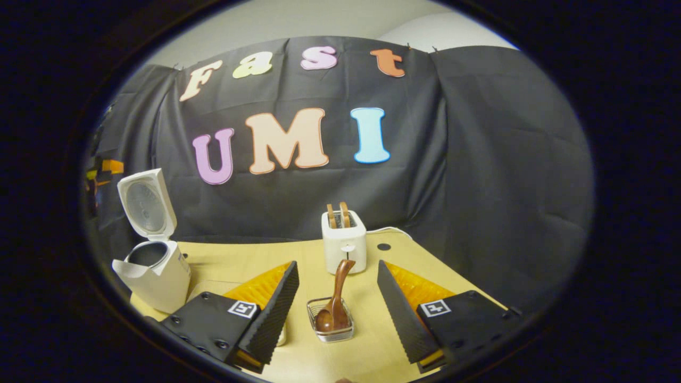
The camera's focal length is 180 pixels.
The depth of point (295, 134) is 701 millimeters.
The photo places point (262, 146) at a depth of 683 millimeters.
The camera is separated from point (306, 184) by 757 millimeters.
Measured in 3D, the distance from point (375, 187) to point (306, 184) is 316 millimeters.
